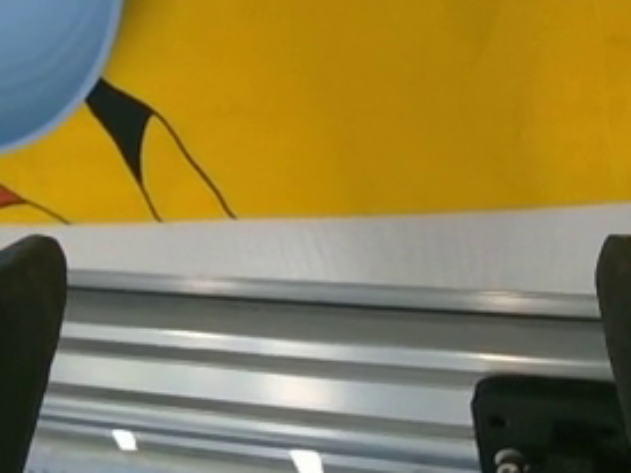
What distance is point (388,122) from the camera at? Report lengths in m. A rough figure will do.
0.29 m
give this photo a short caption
gripper over a table's edge
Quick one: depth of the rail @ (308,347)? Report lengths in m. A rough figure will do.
0.37 m
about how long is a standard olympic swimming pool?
50 metres
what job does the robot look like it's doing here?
maybe tabletop handling, but it's not clear
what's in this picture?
a gripper's view of a yellow surface with dark line art, part of a round light blue dish in the corner, and silvery metal rails along the edge.
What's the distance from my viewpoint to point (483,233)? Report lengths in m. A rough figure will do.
0.31 m
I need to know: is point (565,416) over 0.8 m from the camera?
Nope
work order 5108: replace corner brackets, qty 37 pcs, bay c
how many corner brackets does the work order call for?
it calls for 37 pcs.
